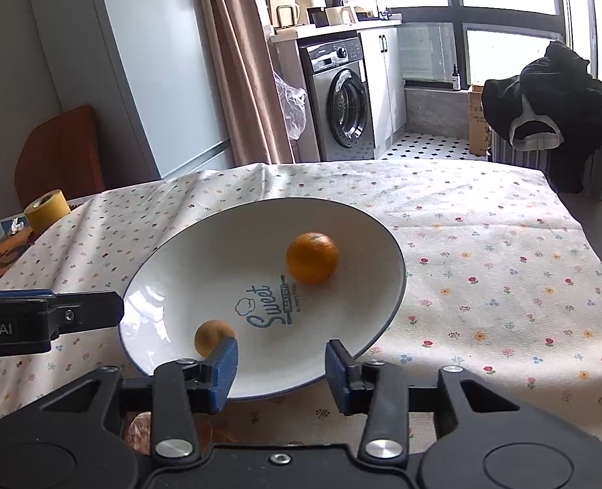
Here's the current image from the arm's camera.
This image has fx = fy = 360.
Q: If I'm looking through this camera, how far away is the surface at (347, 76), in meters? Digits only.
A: 1.765
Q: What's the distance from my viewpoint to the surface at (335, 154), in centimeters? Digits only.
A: 182.0
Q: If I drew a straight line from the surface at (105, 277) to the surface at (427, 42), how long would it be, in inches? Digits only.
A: 109.9
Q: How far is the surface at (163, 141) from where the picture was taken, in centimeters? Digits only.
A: 100.1
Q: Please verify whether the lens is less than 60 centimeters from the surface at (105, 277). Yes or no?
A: yes
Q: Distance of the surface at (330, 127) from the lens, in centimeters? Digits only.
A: 173.0
